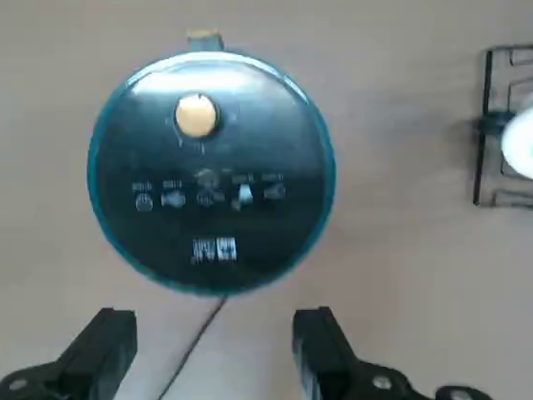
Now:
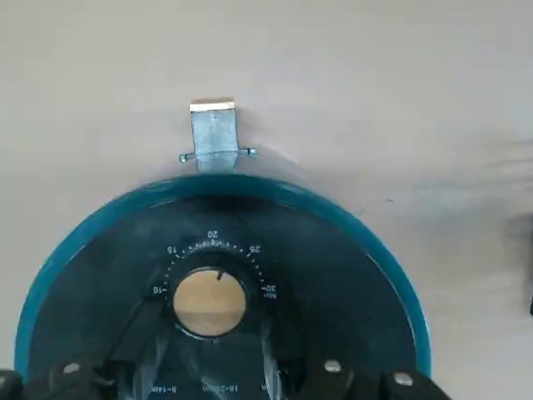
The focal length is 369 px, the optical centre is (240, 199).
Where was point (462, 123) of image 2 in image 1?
[406, 48]
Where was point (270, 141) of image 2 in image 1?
hidden
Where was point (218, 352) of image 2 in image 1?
[205, 158]
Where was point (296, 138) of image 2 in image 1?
hidden
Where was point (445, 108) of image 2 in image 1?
[391, 37]
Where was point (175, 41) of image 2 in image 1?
out of view
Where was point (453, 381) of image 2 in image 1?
[412, 263]
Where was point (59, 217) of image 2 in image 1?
hidden
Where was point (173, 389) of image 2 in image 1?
[180, 182]
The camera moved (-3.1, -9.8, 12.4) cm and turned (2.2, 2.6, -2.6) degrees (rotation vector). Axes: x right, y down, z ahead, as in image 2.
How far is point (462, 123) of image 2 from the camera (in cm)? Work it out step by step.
Same point in image 1: (406, 48)
Lens distortion: small
With the camera's turn undone = (406, 48) rotated by (-2.2, -2.6, 2.6) degrees = (390, 74)
Shift in x = 390 - 462 = -72 px
Pixels from centre = 390 - 240 = 150 px
Depth = (focal length * move right - pixels from centre * move ahead) / shift = (369 * (-3.1) - 150 * 12.4) / (-72) = (-1143.9 - 1860) / (-72) = -3003.9 / (-72) = 41.7 cm
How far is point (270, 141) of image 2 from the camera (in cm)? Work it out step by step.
Same point in image 1: hidden, so can't triangulate
Depth ≈ 41.9 cm
